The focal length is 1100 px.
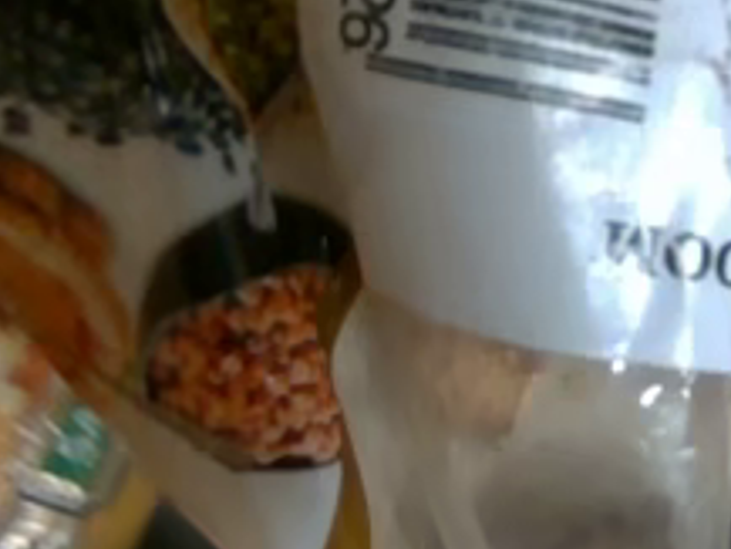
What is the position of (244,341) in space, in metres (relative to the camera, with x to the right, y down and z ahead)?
(-0.007, 0.004, 0.071)

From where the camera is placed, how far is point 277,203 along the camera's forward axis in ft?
0.24

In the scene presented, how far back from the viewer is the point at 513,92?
6.1cm

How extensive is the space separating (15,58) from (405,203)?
0.03 metres

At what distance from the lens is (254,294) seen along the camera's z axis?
7.2 cm

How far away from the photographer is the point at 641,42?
0.06 m

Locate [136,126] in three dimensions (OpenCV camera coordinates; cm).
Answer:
(-1.4, -1.0, 7.3)

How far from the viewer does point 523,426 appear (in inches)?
2.41

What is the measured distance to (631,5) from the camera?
0.204ft

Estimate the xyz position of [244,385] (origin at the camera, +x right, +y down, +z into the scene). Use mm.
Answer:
(-7, 7, 71)

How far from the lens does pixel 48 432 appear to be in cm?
28.9

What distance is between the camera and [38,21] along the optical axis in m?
0.07

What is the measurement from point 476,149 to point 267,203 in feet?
0.05

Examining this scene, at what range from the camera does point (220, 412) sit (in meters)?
0.07

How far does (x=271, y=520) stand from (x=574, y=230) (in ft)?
0.08
